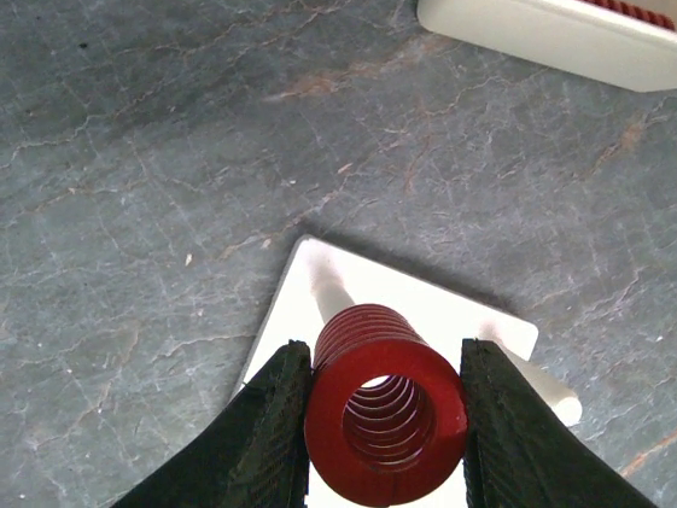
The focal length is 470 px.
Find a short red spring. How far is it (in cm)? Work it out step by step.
Pixel: (387, 441)
Endpoints: (308, 405), (464, 405)
Apparent span = 464 − 308 = 156 px
Physical span ≈ 2.8 cm
Distance = focal length × physical span ÷ apparent span = 470 × 2.8 ÷ 156 = 8.4 cm
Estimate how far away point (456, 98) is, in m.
0.226
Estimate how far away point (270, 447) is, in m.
0.071
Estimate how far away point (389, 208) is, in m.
0.221
